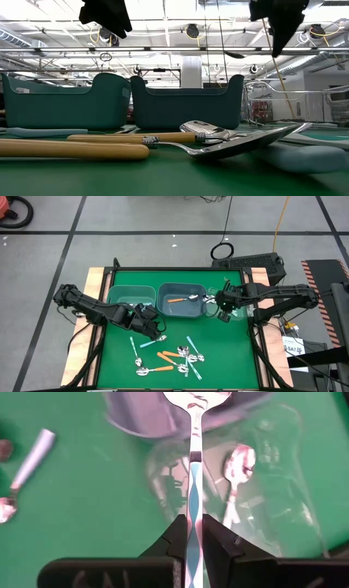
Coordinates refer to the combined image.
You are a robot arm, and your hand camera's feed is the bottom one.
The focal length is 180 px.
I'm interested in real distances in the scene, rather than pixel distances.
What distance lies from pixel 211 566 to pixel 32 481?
0.291 meters

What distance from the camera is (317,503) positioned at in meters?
0.289

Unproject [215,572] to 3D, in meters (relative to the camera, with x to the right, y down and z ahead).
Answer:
(0.017, 0.035, 0.076)

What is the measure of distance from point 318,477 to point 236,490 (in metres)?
0.140

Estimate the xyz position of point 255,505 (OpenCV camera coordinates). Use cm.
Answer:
(12.8, 2.2, 28.2)

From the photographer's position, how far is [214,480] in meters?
0.275

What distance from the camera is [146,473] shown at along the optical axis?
27.0cm

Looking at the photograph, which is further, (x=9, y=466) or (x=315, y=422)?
(x=315, y=422)

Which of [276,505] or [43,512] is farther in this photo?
[276,505]

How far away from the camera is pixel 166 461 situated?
10.63 inches

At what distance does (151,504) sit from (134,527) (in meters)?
0.045

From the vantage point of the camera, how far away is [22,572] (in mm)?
264

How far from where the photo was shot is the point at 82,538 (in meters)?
0.268

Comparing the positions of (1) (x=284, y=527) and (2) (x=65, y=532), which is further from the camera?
(1) (x=284, y=527)

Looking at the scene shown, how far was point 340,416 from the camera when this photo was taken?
28.6 centimetres

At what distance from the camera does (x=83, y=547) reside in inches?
10.59

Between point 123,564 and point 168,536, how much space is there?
4.0 centimetres
